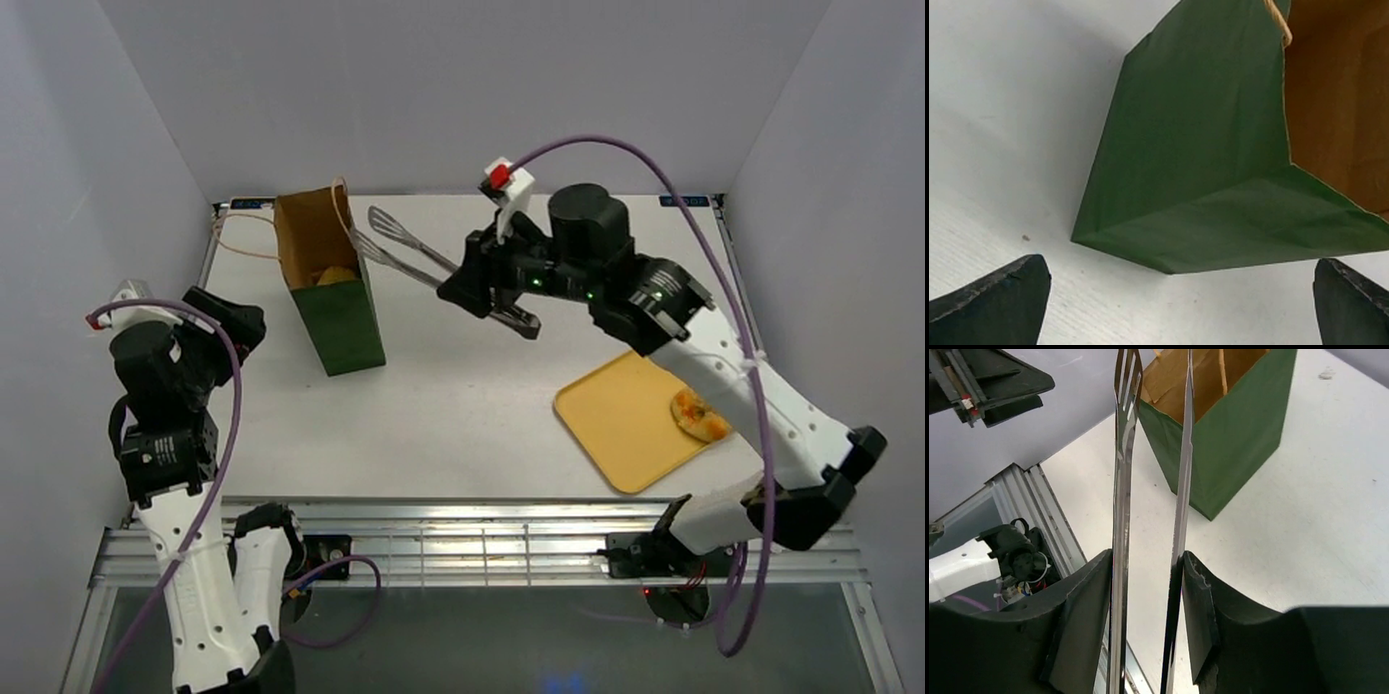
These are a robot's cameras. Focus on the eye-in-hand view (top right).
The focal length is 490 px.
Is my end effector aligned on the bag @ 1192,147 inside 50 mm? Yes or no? No
